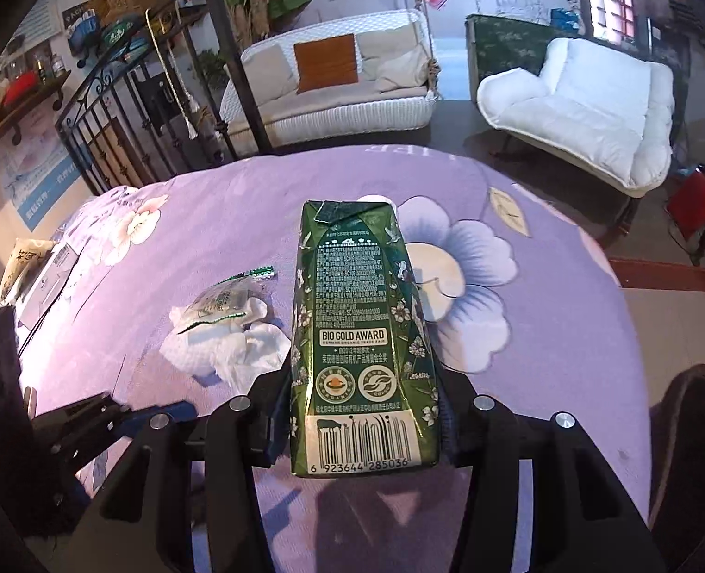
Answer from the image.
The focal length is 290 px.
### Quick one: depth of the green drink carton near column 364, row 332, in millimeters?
102 mm.

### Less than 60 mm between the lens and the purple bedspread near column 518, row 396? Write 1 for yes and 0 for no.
0

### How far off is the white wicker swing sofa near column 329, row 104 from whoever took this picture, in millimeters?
1062 mm.

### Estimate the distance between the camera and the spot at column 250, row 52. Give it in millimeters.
1227 mm.

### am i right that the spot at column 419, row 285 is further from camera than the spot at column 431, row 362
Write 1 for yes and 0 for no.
1

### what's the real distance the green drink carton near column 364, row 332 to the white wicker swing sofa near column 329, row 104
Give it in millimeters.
1259 mm.

